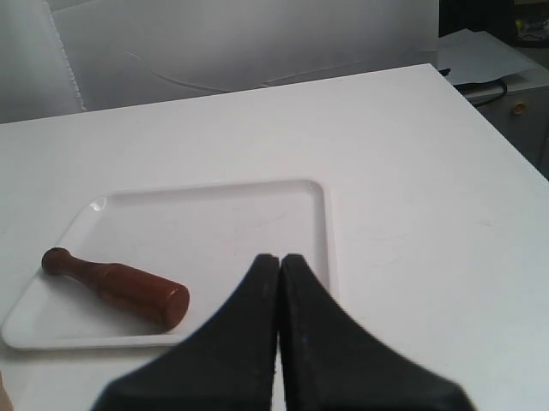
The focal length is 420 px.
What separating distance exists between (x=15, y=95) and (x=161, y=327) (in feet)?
2.05

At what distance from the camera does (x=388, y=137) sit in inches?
19.55

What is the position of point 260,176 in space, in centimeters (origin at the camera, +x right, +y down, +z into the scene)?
(-1.5, -1.2, 46.3)

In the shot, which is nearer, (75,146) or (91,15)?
(75,146)

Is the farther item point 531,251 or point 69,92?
point 69,92

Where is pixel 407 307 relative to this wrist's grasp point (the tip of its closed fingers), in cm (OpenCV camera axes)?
(9.3, 5.1, 18.1)

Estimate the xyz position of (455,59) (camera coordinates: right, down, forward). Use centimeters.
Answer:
(34.4, -24.4, 80.8)

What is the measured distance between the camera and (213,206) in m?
0.43

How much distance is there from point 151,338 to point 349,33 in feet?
1.99

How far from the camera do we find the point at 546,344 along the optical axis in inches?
10.42

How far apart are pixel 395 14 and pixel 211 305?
0.59 m

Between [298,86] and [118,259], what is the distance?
40.1cm

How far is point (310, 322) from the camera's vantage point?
0.261 ft

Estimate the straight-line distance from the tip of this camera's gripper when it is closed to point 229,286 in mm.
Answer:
226

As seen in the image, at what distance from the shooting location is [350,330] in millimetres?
77

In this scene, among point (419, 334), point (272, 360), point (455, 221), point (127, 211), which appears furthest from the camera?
point (127, 211)

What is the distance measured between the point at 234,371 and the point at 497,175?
0.42 meters

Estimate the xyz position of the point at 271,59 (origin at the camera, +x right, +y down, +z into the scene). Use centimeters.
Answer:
(-0.4, -22.9, 75.3)

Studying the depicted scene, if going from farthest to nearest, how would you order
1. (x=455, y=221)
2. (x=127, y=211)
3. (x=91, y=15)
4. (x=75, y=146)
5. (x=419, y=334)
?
(x=91, y=15) > (x=75, y=146) > (x=127, y=211) > (x=455, y=221) > (x=419, y=334)

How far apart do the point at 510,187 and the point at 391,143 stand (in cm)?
13.4

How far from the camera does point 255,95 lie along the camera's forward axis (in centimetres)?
65.7

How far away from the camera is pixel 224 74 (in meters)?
0.76

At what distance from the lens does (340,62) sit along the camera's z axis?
29.72 inches

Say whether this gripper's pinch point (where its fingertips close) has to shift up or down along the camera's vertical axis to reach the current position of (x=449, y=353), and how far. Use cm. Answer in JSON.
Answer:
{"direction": "down", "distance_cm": 7.1}

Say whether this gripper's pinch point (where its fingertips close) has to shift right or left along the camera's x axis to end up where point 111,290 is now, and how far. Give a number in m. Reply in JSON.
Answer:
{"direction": "left", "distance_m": 0.121}

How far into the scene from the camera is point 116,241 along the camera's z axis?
40.4cm

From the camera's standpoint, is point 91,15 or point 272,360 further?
point 91,15
